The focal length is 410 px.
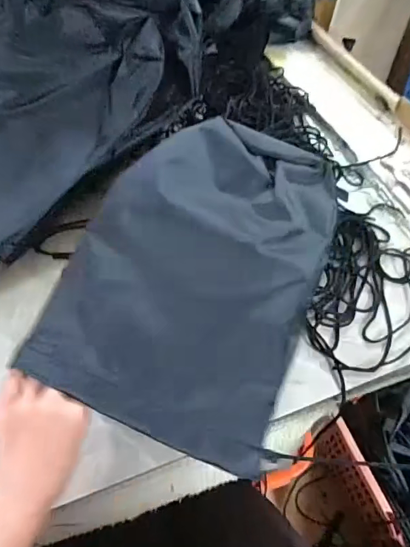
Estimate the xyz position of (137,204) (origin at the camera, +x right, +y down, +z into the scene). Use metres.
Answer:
(-0.073, -0.074, 0.449)

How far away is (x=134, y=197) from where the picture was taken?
1.496 ft

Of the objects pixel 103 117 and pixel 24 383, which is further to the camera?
pixel 103 117

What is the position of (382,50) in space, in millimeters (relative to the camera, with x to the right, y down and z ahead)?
(639, -805, 1577)

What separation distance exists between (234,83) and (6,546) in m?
0.700

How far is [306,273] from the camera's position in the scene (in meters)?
0.435

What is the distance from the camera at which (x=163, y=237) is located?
1.402ft

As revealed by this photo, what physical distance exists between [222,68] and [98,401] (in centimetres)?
62.0

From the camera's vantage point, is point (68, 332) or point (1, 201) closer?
point (68, 332)

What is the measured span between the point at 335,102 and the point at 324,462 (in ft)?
2.537

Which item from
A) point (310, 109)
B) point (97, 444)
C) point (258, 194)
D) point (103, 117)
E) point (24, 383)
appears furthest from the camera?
point (310, 109)

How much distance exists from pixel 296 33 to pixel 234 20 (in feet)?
0.391

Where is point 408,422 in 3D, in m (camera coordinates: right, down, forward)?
(0.392, 0.290, 0.803)

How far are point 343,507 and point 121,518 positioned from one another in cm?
68.5

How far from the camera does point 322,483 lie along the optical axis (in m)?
0.968

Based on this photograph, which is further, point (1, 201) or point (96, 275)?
point (1, 201)

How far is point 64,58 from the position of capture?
0.619 metres

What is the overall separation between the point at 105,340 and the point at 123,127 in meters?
0.305

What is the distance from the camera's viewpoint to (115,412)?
337 mm

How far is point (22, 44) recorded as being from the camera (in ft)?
2.029

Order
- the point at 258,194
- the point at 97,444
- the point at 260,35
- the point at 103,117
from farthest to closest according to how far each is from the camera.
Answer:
the point at 260,35 → the point at 103,117 → the point at 258,194 → the point at 97,444

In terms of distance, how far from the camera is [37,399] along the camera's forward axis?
1.096 ft

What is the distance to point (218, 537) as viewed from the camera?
50.8 cm
